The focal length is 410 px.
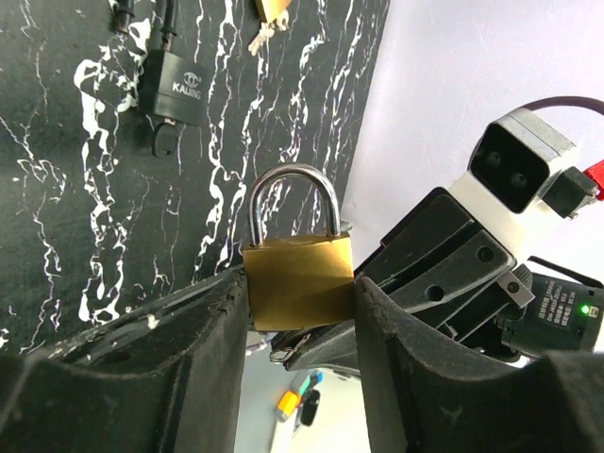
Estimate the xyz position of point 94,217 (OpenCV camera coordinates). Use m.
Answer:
(-0.159, -0.007, 0.314)

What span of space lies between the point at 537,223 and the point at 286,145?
1.179ft

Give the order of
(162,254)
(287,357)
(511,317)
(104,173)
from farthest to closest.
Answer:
(162,254), (104,173), (511,317), (287,357)

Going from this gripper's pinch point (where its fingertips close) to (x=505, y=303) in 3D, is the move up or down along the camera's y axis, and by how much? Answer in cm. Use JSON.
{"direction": "down", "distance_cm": 2.3}

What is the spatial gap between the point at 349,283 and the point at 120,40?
253 mm

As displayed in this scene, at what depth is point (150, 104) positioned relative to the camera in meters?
0.30

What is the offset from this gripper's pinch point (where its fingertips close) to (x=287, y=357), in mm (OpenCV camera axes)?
(-6, 39, 32)

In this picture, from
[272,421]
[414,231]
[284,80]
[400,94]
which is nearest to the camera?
[414,231]

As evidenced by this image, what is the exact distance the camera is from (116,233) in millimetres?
337

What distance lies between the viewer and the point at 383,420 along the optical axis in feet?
0.32

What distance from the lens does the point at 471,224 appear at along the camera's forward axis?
216 millimetres

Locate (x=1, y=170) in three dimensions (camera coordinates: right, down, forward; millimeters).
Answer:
(-181, -34, 246)

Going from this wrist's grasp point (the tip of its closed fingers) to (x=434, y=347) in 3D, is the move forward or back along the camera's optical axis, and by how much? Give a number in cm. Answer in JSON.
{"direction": "back", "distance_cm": 7.1}

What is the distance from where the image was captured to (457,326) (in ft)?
0.76

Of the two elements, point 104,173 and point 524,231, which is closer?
point 524,231

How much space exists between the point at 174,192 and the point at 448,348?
341mm

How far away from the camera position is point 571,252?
663mm

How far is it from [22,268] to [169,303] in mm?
166

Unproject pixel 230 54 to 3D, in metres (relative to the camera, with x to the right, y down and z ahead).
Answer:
(-0.067, -0.162, 0.385)

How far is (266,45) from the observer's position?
0.43m

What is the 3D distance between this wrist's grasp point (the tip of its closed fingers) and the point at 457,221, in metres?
0.11

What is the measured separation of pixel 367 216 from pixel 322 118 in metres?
0.28

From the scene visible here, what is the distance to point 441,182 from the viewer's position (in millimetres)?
738

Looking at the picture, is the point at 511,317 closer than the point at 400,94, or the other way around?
the point at 511,317

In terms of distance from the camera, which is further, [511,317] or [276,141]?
[276,141]

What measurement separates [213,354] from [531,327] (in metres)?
0.24

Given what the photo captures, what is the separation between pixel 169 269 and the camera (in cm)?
40.9
